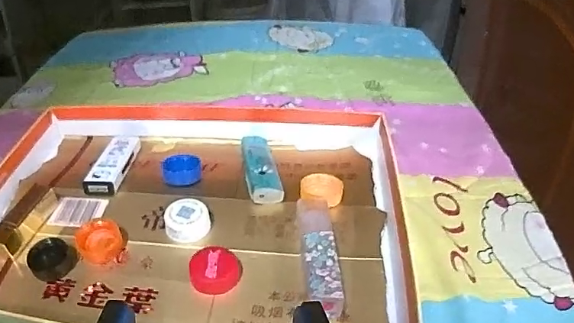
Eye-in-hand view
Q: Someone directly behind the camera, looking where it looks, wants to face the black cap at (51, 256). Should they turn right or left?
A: Left.
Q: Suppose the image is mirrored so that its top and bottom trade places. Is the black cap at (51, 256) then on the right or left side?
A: Left.
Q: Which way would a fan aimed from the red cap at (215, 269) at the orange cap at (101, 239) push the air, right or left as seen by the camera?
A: Left.
